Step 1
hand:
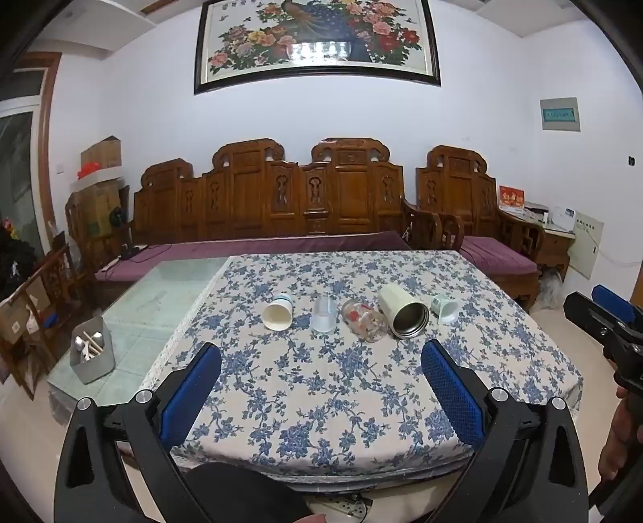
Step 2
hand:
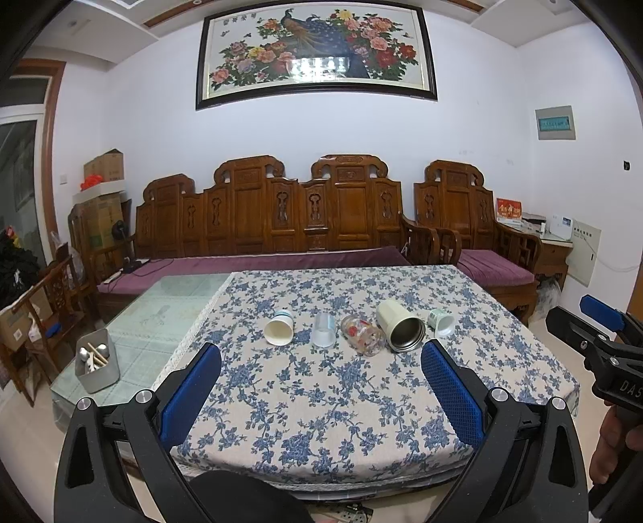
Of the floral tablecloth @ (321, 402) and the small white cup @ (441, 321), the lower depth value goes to the floral tablecloth.
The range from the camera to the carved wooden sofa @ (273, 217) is 1.62 meters.
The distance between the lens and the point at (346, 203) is 1.60 meters.
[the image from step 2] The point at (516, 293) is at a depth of 1.10 meters.
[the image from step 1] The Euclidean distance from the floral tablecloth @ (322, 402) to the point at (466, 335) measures 0.37 meters.
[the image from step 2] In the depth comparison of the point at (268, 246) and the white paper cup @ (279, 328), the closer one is the white paper cup @ (279, 328).
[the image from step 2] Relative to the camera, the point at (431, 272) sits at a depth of 0.94 meters.
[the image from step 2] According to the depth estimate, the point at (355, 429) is 0.35 meters from the camera.
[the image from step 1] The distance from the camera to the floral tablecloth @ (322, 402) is 0.38 meters.
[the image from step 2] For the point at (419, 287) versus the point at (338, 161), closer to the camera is the point at (419, 287).
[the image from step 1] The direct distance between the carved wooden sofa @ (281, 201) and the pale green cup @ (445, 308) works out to 1.30 meters.
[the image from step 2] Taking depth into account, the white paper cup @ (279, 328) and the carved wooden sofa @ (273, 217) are 1.19 meters apart.
